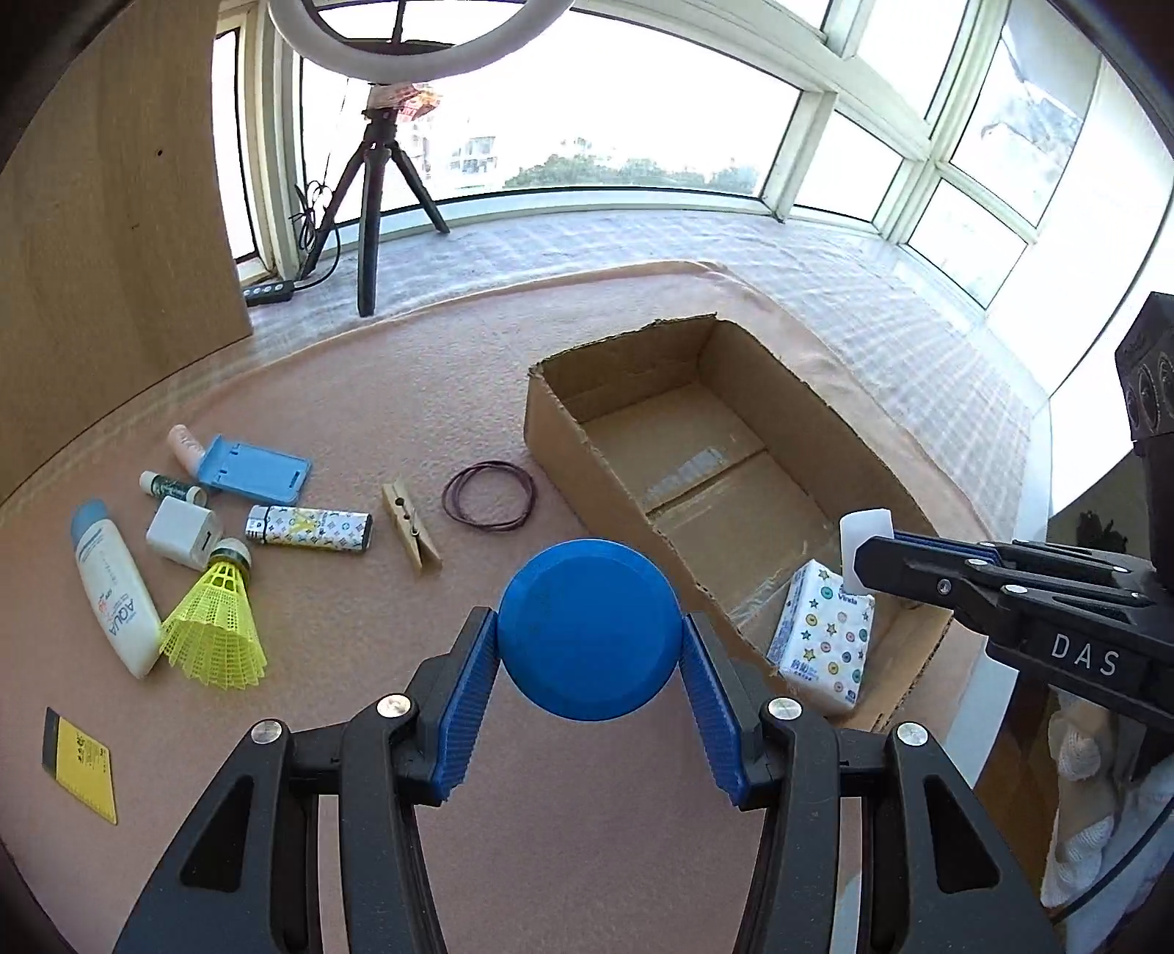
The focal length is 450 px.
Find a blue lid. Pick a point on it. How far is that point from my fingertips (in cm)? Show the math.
Where the fingertips would meet: at (589, 618), depth: about 13.1 cm
Blue lid: at (588, 621), depth: about 11.1 cm
Ahead = object depth - fingertip depth = 11.1 - 13.1 = -2.0 cm
Right of the fingertips: about 0.0 cm
Down from the fingertips: about -0.5 cm
Total distance = sqrt(ahead^2 + right^2 + down^2) = sqrt((-2.0)^2 + 0.0^2 + (-0.5)^2) = 2.1 cm
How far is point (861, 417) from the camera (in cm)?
38.6
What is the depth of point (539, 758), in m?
0.19
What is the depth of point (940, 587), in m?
0.11
